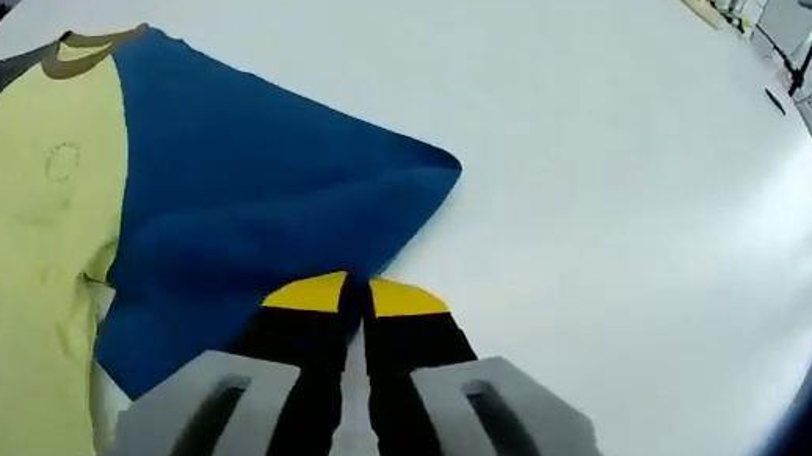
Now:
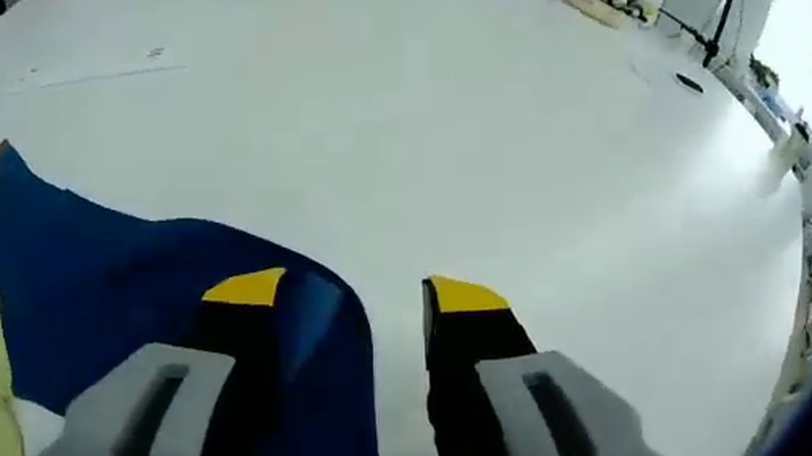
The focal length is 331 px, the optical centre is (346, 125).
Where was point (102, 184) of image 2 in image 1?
[289, 67]
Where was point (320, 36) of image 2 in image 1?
out of view
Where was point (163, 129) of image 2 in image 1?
[352, 27]
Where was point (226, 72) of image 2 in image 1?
out of view
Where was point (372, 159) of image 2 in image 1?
[551, 83]
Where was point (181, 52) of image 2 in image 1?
out of view
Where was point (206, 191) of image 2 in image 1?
[412, 84]
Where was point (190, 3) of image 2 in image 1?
out of view
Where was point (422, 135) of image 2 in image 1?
[585, 74]
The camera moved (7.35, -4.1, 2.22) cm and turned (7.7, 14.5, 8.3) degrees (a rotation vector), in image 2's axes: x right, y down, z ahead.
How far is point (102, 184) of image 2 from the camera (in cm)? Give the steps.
Same point in image 1: (289, 67)
Lens distortion: too large to triangulate
Depth ≈ 17.9 cm
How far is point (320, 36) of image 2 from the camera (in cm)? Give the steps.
Same point in image 1: out of view, so can't triangulate
Depth ≈ 36.0 cm
